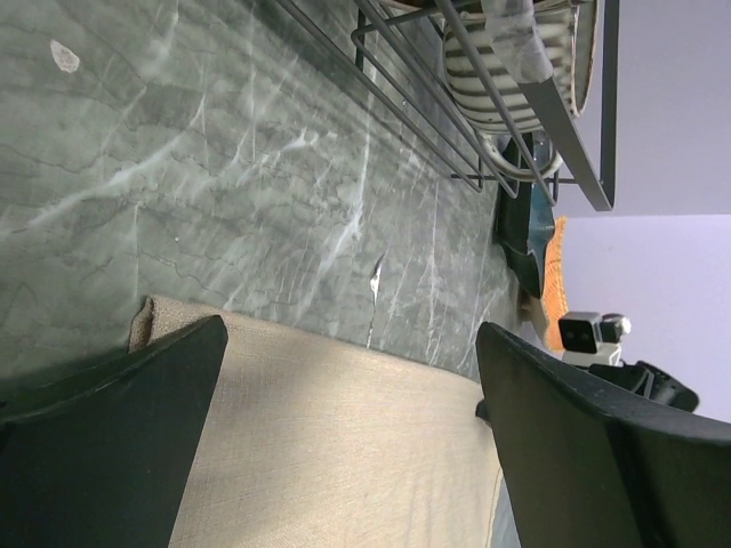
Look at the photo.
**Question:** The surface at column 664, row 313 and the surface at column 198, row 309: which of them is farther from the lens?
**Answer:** surface at column 664, row 313

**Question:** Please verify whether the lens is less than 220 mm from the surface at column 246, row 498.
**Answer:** yep

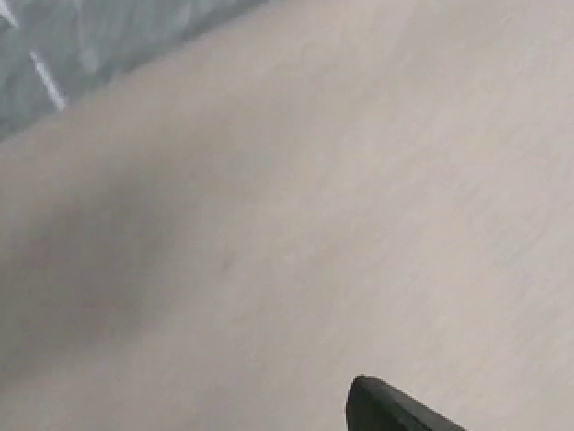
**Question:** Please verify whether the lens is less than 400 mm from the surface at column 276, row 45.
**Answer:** yep

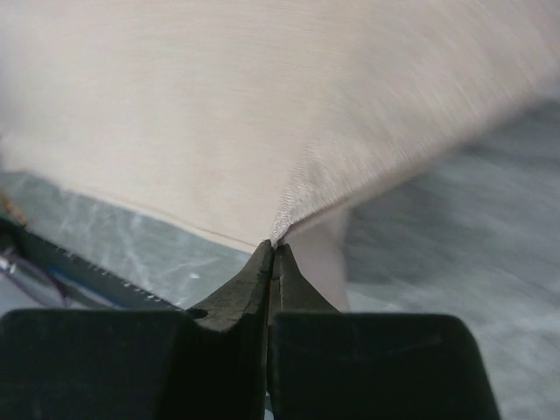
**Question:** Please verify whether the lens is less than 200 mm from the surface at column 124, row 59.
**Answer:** nope

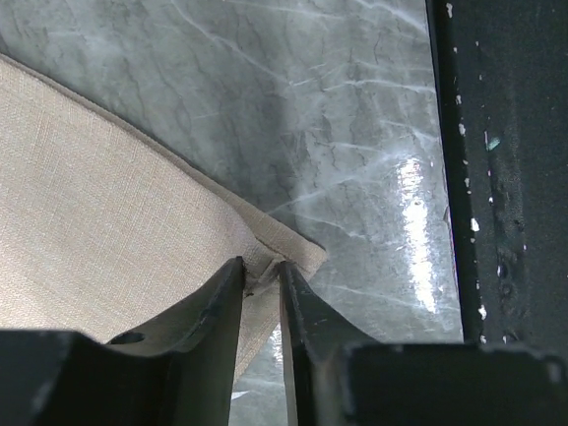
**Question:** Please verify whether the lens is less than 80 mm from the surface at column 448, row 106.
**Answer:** nope

